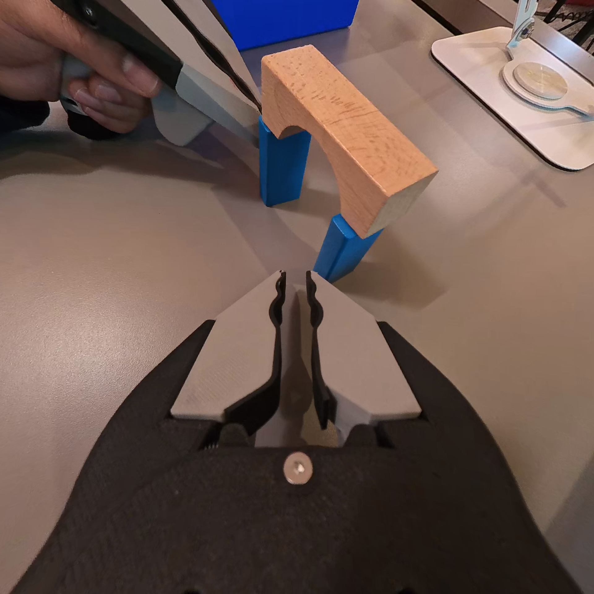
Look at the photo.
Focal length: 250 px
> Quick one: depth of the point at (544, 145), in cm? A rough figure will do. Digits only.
26
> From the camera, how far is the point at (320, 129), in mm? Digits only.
104
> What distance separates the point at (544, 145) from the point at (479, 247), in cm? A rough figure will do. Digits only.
16
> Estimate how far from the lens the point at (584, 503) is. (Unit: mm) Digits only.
144
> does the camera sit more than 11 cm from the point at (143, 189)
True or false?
true
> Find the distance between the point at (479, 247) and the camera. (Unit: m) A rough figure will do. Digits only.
0.20
